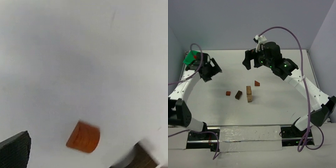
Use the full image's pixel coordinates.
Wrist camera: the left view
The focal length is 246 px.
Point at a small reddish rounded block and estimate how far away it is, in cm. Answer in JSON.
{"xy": [83, 136], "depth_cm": 29.3}
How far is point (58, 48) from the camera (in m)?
0.259
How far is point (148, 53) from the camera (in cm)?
29.9
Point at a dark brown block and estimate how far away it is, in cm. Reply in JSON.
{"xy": [133, 166], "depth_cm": 31.9}
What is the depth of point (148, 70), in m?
0.307
